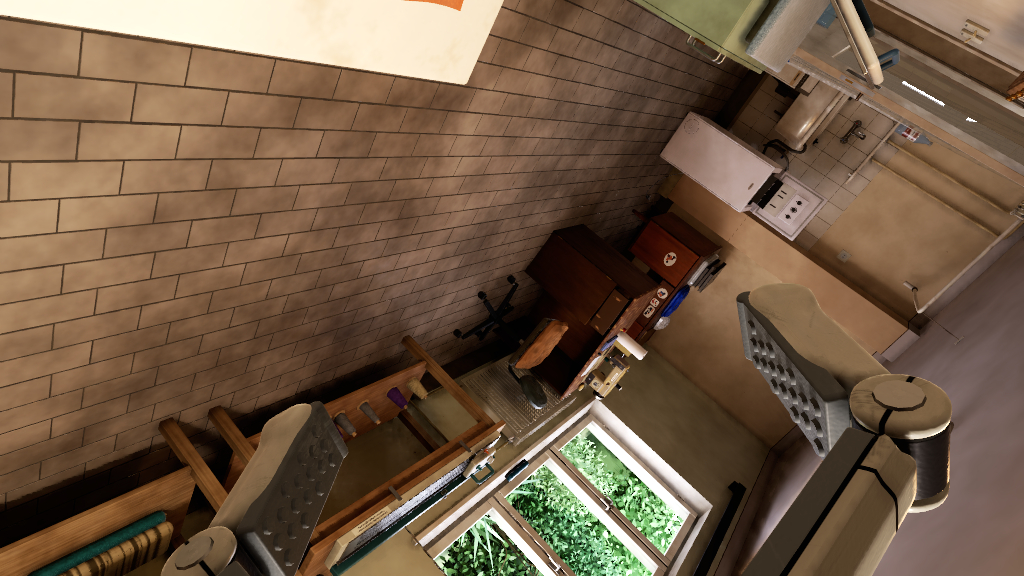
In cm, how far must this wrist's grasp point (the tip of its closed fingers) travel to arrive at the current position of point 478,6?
80.6

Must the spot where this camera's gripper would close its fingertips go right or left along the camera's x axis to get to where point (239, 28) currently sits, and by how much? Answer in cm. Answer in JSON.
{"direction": "left", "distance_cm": 28.0}

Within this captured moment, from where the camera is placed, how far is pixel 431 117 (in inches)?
90.09

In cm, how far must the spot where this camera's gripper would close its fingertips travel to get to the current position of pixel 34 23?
152.9

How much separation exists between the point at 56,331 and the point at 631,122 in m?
3.286

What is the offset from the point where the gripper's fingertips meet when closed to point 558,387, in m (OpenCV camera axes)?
(0.351, 0.740, 4.268)

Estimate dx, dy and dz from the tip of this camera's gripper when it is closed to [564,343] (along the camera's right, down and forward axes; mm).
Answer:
(433, 442, 4665)

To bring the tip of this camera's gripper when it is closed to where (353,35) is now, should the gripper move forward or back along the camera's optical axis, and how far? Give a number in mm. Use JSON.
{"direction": "forward", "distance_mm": 565}

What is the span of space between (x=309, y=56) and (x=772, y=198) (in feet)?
15.251

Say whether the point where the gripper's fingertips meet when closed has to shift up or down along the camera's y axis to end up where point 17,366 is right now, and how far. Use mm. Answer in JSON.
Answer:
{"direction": "down", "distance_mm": 207}

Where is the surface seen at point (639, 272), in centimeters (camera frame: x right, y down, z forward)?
(94.3, -11.5, 426.2)

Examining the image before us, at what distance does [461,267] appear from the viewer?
11.180 ft

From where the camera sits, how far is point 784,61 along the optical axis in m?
2.288

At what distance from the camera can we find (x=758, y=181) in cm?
435.3

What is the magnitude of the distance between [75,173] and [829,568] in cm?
178.3

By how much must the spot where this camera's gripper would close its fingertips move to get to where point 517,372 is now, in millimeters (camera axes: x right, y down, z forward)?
(39, 638, 4355)

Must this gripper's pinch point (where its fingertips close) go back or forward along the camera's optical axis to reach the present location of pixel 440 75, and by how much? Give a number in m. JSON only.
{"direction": "forward", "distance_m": 0.725}

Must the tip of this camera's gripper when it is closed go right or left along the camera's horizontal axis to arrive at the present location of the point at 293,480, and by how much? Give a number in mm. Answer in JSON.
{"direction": "left", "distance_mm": 46}

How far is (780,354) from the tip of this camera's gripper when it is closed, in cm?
5.2

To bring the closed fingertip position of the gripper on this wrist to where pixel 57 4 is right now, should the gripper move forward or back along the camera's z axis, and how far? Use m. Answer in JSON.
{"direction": "forward", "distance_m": 0.335}
